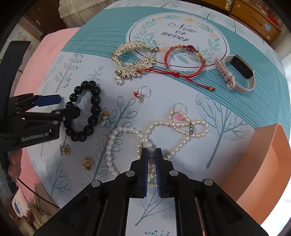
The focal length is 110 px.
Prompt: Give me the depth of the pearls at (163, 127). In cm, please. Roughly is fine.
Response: 14cm

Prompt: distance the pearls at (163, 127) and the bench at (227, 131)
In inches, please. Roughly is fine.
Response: 3in

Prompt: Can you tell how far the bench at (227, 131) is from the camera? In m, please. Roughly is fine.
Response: 0.12m

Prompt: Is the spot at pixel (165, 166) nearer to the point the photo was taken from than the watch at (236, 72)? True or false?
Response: true

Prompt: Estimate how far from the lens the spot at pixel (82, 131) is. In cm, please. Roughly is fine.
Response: 15cm

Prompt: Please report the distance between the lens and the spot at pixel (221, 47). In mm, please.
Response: 138mm

